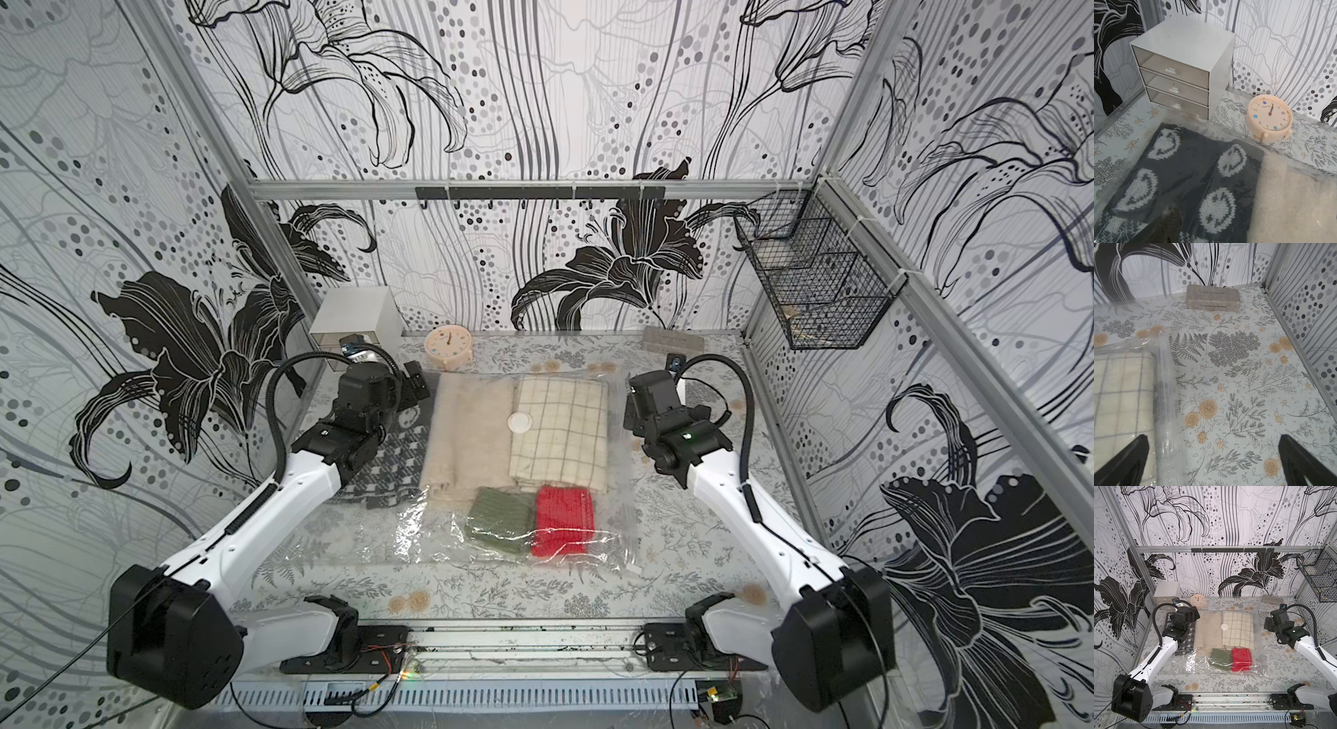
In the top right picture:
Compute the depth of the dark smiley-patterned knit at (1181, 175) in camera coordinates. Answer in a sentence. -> In camera coordinates, the dark smiley-patterned knit at (1181, 175) has a depth of 36.2 cm.
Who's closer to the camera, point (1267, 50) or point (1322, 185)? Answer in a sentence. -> Of point (1267, 50) and point (1322, 185), the one in front from the camera's view is point (1322, 185).
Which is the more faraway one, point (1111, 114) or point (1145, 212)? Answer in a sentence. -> Of point (1111, 114) and point (1145, 212), the more distant from the viewpoint is point (1111, 114).
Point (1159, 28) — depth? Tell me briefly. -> The depth of point (1159, 28) is 39.5 cm.
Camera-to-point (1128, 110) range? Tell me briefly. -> Point (1128, 110) lies at roughly 45.4 cm from the camera.
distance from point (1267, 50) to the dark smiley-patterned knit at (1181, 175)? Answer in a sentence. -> The Euclidean distance from point (1267, 50) to the dark smiley-patterned knit at (1181, 175) measures 34.5 cm.
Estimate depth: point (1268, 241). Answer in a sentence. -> The distance from the camera to point (1268, 241) comes out to 28.9 cm.
